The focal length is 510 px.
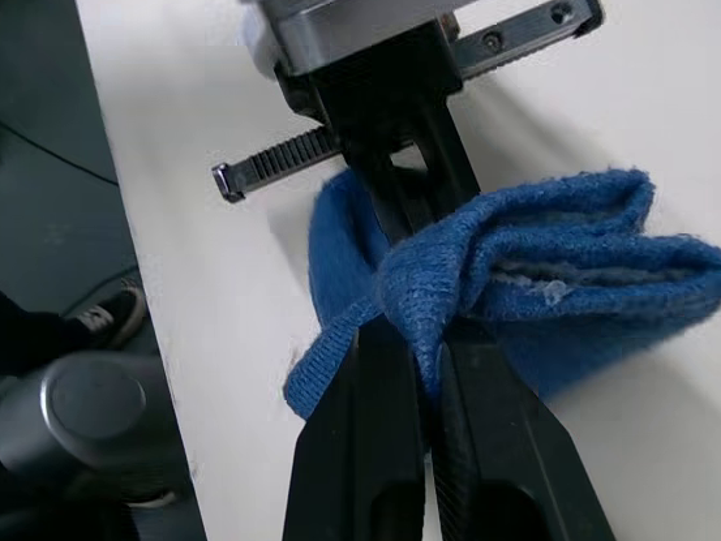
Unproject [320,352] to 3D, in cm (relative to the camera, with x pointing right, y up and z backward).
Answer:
(-0.8, -1.7, -10.4)

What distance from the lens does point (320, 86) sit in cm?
13.6

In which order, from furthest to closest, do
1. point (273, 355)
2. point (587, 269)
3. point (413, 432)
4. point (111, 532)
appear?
1. point (111, 532)
2. point (273, 355)
3. point (587, 269)
4. point (413, 432)

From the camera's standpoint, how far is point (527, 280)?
95mm

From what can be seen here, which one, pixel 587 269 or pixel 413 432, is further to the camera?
pixel 587 269

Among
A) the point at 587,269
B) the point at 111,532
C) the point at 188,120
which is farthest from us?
the point at 111,532

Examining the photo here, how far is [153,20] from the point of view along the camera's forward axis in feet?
0.95

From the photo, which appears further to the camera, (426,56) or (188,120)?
(188,120)

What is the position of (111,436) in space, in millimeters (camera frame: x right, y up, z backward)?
(-153, -102, -312)

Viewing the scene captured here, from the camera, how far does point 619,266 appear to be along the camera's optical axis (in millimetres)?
98

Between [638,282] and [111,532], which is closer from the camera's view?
[638,282]

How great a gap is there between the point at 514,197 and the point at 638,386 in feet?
0.29

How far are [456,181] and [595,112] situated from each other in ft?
0.31

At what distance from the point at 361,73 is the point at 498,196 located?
0.06 m

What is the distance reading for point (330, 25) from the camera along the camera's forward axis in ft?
0.33

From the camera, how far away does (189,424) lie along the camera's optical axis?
17.4cm

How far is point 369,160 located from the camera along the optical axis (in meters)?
0.15

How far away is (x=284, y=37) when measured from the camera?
0.10m

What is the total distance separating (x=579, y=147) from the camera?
0.19 metres

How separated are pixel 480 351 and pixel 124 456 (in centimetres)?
31.1

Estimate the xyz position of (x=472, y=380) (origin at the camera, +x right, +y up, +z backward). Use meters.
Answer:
(0.015, -0.015, -0.070)

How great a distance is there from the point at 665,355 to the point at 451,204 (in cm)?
8.0
